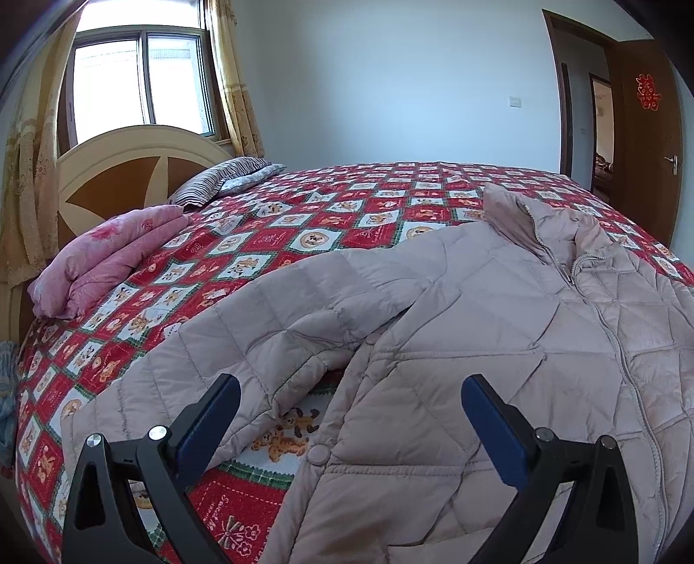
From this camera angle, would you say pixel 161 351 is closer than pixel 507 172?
Yes

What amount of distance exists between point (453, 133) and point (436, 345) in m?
2.151

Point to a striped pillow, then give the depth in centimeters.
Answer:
(221, 180), 108.4 centimeters

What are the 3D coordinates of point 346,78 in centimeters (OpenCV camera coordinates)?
(-2.6, -178.1, 160.7)

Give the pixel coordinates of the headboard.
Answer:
(121,173)

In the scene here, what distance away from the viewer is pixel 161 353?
219mm

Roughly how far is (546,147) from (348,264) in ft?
7.707

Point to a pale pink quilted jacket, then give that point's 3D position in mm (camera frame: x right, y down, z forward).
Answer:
(499, 329), at (120, 25, 191)

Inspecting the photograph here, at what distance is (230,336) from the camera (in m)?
0.240

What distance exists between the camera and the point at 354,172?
1.022 meters

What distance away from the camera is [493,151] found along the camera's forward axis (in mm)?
1673

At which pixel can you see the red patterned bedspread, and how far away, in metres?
[312,221], 0.547 metres

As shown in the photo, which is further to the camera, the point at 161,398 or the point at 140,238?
the point at 140,238

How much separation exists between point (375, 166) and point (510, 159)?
4.562 ft

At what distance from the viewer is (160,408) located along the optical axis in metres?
0.178

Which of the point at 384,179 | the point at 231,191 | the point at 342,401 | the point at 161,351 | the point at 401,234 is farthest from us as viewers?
the point at 231,191

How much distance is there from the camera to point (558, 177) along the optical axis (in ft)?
2.690

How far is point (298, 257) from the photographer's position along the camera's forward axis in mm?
430

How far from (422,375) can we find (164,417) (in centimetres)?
21.5

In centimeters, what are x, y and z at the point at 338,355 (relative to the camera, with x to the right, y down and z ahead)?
(-0.9, 4.5, 21.1)

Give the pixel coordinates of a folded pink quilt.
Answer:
(108, 260)

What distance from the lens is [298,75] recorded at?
5.405 ft
